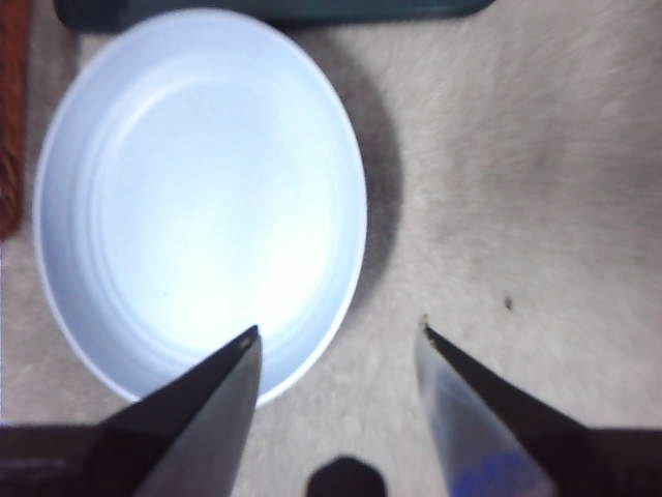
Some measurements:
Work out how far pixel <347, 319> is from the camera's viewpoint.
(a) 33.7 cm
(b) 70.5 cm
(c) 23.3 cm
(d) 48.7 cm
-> (c)
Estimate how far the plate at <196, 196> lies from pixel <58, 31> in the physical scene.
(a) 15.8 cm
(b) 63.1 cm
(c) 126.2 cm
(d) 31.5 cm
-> (a)
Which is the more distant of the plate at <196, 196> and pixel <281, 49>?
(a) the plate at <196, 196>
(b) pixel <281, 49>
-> (a)
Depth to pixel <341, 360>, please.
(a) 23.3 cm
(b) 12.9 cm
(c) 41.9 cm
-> (a)
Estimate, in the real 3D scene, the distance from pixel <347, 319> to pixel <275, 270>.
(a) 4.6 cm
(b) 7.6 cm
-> (a)
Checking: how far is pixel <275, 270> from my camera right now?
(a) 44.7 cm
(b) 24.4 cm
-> (b)
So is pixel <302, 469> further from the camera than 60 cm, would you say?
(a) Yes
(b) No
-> (b)
